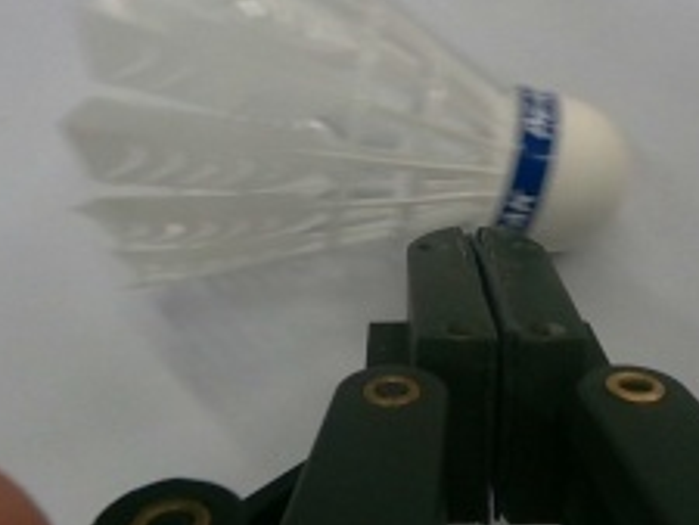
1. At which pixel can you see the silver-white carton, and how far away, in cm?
I can't find the silver-white carton in this picture.
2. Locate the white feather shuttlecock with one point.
(296, 147)
